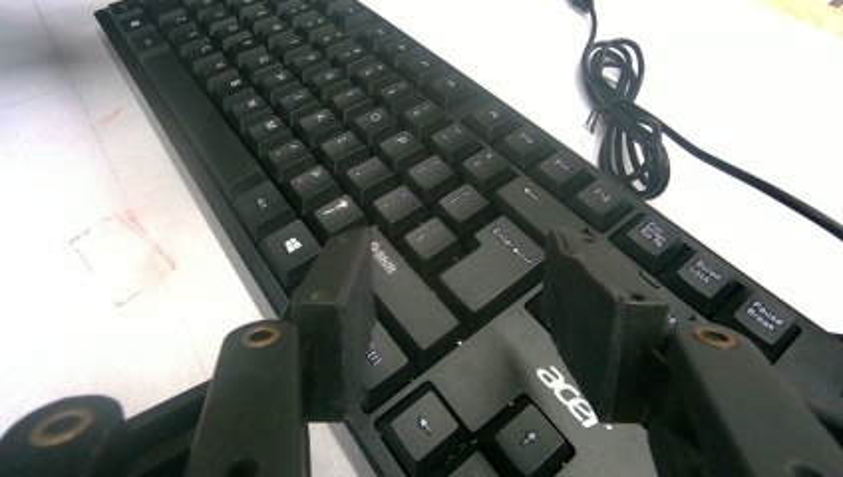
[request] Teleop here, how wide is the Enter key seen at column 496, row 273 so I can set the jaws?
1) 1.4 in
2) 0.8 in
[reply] 2
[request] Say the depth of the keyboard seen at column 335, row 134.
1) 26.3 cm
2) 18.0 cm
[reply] 2
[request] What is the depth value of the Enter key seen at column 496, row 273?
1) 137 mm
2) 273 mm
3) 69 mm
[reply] 1
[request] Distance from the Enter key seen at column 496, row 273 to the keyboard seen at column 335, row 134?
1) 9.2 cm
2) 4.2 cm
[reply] 1
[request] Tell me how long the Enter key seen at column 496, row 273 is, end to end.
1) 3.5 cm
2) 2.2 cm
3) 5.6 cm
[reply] 1
